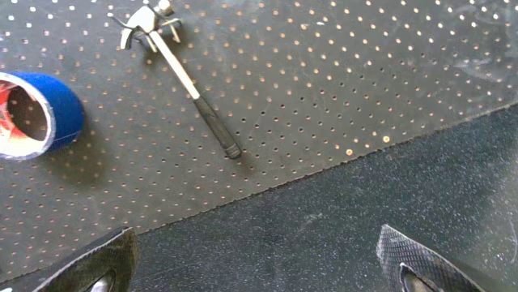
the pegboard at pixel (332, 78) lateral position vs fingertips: 0.09 m right
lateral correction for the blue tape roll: left
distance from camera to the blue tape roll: 0.28 m
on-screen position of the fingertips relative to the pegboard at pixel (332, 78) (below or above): below
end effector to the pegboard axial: 0.25 m
